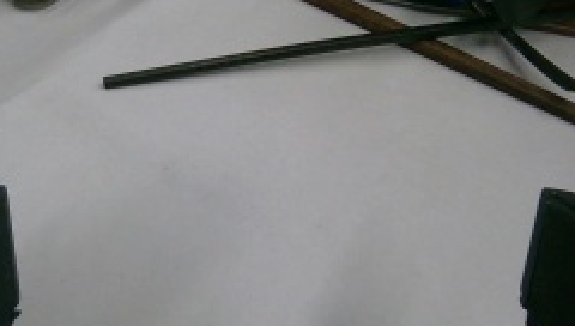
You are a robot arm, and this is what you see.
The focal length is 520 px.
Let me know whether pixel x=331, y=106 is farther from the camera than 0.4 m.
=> No.
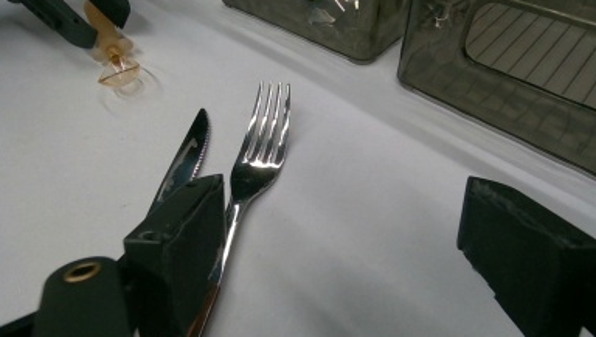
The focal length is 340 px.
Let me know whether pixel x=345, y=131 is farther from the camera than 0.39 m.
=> No.
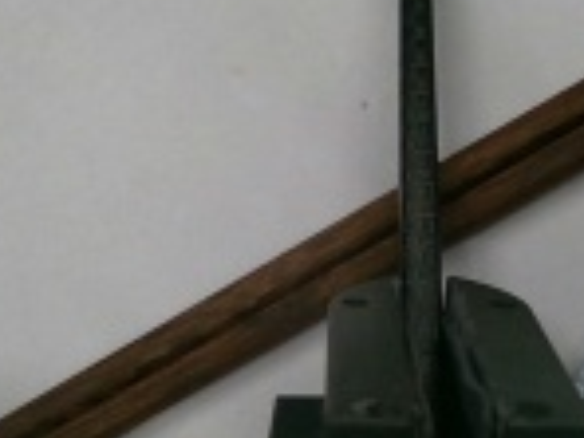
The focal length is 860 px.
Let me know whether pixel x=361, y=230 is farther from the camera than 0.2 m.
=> No.
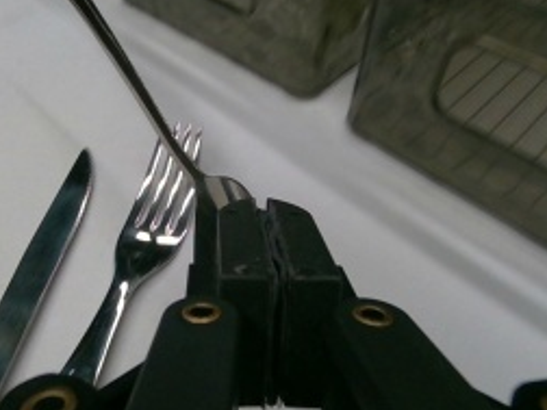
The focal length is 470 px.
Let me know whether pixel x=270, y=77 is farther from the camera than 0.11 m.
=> Yes.
